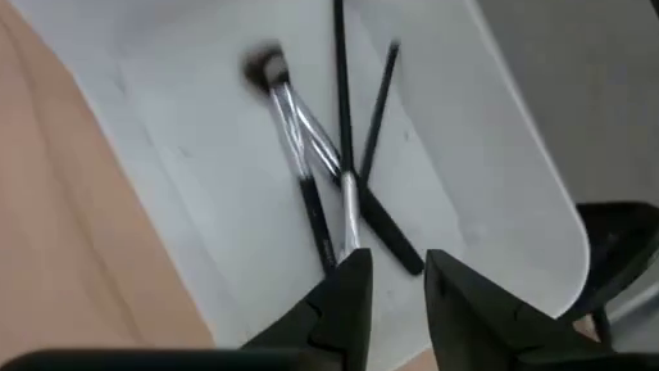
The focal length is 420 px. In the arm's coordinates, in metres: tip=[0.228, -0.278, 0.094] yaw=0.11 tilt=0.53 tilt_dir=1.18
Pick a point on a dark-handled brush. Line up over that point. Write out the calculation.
Dark-handled brush: at (264, 63)
Spot straight below the gripper: (328, 251)
Gap right in the image: about -0.033 m
Gap up in the image: about 0.087 m
Image right, in the arm's axes = (cos(yaw), sin(yaw)) = (cos(0.11), sin(0.11)) = (0.994, 0.110)
Image up, in the arm's axes = (-sin(yaw), cos(yaw)) = (-0.110, 0.994)
Move = gap right * image right + gap up * image up = -0.033 * (0.994, 0.110) + 0.087 * (-0.110, 0.994) = (-0.042, 0.083) m
New position = tip + move = (0.228, -0.278) + (-0.042, 0.083) = (0.186, -0.195) m
Distance to move = sqrt((-0.042)^2 + 0.083^2) = 0.093 m
Lined up before the move (within 0.02 m)? 0.093 >= 0.02, so no
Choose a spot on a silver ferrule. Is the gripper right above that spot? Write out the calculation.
Silver ferrule: at (285, 104)
Spot straight below the gripper: (328, 251)
Gap right in the image: about -0.023 m
Gap up in the image: about 0.068 m
Image right, in the arm's axes = (cos(yaw), sin(yaw)) = (cos(0.11), sin(0.11)) = (0.994, 0.110)
Image up, in the arm's axes = (-sin(yaw), cos(yaw)) = (-0.110, 0.994)
Move = gap right * image right + gap up * image up = -0.023 * (0.994, 0.110) + 0.068 * (-0.110, 0.994) = (-0.030, 0.065) m
New position = tip + move = (0.228, -0.278) + (-0.030, 0.065) = (0.198, -0.213) m
Distance to move = sqrt((-0.030)^2 + 0.065^2) = 0.072 m
Lined up (within 0.02 m)? 0.072 >= 0.02, so no
